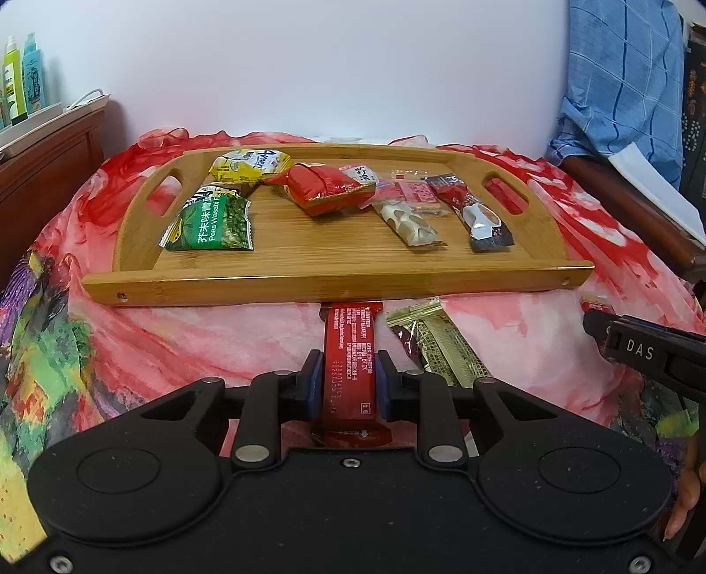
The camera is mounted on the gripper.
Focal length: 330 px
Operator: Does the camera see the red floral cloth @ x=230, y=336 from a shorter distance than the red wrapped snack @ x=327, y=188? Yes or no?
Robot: yes
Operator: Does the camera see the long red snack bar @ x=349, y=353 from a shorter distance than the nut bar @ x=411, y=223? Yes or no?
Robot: yes
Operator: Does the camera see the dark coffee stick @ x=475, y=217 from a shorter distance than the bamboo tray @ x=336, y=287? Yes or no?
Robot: no
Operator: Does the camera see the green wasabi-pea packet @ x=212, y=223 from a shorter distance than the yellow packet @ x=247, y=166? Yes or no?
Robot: yes
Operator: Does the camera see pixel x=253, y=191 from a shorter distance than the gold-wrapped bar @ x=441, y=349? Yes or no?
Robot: no
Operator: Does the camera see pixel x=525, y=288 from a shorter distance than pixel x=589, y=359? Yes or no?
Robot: no
